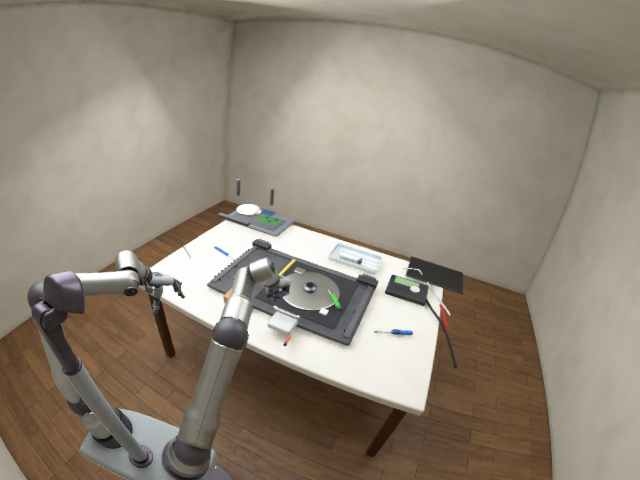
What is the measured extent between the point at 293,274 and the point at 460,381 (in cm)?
161.1

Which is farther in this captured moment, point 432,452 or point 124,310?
point 124,310

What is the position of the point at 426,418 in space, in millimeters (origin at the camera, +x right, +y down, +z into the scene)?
(743, 1245, 1827)

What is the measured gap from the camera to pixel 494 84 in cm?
251.4

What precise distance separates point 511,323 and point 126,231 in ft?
13.94

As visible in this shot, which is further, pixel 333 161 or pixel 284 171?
pixel 284 171

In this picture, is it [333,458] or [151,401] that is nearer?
[333,458]

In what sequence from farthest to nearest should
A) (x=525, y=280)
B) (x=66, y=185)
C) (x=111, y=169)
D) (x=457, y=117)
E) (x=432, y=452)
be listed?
(x=525, y=280), (x=457, y=117), (x=111, y=169), (x=66, y=185), (x=432, y=452)

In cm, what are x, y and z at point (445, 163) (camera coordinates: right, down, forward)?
(135.2, -82.4, 308.3)

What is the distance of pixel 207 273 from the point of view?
1782 millimetres

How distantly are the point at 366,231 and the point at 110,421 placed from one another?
3470mm

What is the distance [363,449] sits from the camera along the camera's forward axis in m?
1.61

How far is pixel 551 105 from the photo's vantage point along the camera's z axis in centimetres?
233.3

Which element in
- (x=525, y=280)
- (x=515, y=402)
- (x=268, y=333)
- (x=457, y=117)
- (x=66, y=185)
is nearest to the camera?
(x=268, y=333)

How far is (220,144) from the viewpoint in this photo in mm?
3980

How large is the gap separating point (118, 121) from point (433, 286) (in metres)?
3.07

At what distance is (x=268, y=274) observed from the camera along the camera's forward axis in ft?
3.23

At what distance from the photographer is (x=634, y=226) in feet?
4.61

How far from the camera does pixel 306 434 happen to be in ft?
5.48

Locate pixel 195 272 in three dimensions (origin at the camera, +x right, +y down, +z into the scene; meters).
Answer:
(-0.756, 0.197, 1.772)

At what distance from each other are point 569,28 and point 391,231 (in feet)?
9.48

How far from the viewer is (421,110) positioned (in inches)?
115.94

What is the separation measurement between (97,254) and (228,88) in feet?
8.68
